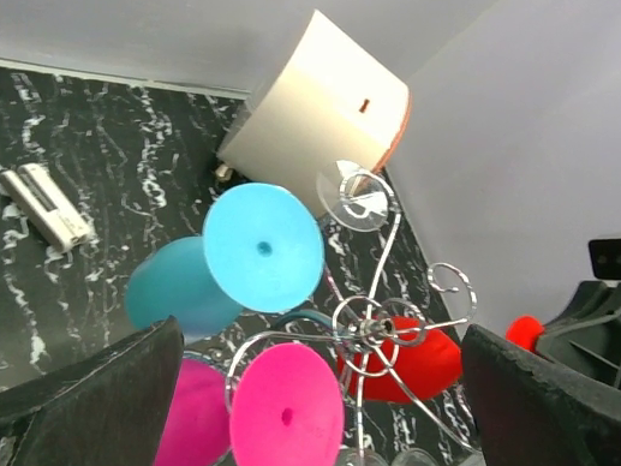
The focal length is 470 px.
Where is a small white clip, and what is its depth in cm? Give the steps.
Pixel: (33, 190)
Opposite edges: (17, 169), (76, 244)
Size in pixels = sqrt((76 - 17)**2 + (244 - 169)**2) = 95 px
Physical size ~ 10.5 cm
Depth = focal length * physical size / size in pixels = 470 * 10.5 / 95 = 51.9 cm
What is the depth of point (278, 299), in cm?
25.9
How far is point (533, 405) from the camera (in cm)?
9.6
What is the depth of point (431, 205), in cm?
100.7
